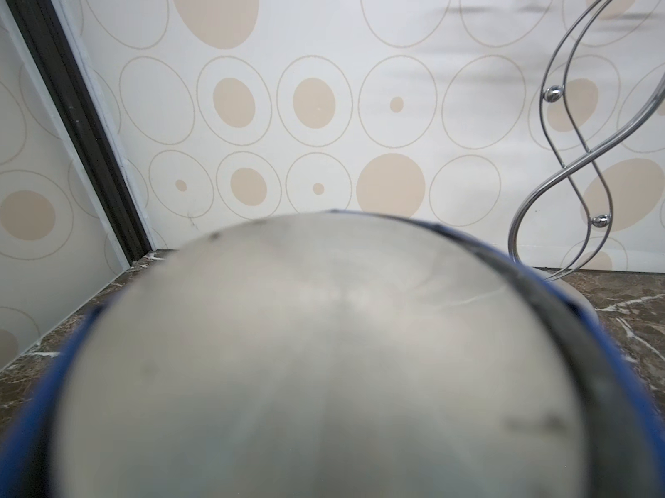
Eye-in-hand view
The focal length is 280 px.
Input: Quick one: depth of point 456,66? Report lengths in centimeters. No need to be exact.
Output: 34 centimeters
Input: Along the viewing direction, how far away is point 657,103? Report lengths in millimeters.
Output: 208 millimeters
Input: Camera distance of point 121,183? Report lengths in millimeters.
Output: 456 millimeters
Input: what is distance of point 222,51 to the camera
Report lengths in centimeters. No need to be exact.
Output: 36 centimeters
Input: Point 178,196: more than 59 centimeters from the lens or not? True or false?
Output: false
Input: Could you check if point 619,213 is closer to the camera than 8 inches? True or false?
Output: false
